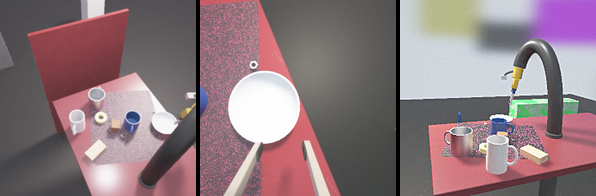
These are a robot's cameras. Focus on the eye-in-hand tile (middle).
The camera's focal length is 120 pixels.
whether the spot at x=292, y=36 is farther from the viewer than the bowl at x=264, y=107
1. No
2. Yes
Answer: 2
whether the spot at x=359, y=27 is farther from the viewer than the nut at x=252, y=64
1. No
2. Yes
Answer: 2
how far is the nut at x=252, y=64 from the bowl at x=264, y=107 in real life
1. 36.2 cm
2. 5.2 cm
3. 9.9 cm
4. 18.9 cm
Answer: 3
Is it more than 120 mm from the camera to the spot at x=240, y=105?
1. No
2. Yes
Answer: 2
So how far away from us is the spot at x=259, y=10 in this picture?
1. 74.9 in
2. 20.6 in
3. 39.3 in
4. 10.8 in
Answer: 4
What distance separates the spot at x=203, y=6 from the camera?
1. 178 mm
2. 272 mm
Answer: 2
